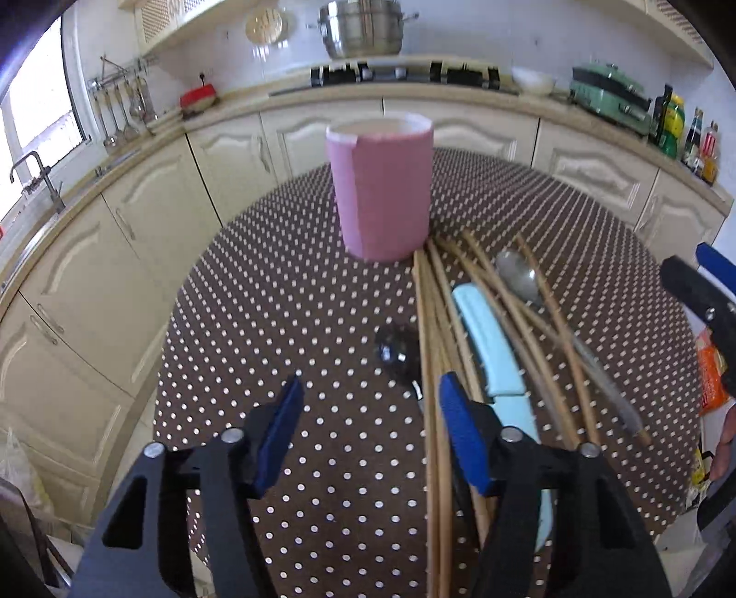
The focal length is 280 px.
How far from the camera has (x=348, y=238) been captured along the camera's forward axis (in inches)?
9.29

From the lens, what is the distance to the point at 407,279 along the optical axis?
219 millimetres

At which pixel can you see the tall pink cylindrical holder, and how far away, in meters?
(382, 193), 0.186 meters

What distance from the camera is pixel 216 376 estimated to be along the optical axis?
17.5 centimetres

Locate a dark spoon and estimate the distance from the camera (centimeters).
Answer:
[393, 352], 17.8 centimeters

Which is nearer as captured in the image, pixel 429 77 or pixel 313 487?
pixel 313 487

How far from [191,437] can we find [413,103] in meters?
0.76

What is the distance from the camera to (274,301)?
0.708ft

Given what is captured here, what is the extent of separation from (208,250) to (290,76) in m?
1.31

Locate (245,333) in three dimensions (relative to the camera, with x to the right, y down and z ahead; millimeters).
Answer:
(-93, 20, 197)

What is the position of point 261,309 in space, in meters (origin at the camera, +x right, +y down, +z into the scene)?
(-0.085, 0.002, 0.212)

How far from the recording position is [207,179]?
3.102 feet

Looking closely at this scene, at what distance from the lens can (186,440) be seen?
143mm

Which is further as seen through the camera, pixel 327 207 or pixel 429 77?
pixel 429 77

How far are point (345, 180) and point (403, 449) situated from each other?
177 millimetres

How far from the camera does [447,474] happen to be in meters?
0.12

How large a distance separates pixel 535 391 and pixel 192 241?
1.25m

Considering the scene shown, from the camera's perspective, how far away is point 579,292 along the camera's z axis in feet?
0.65

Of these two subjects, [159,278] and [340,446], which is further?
[159,278]
